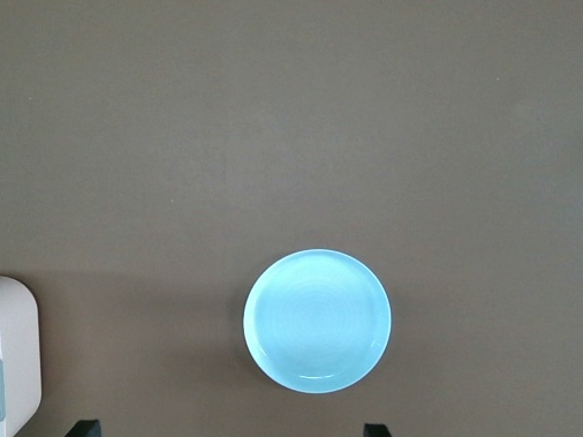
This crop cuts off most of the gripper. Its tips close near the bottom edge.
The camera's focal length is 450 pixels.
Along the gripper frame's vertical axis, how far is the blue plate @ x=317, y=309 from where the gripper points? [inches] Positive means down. 1.4
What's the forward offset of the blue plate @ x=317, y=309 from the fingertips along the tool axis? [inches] 15.8
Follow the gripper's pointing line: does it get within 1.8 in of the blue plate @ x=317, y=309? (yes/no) no
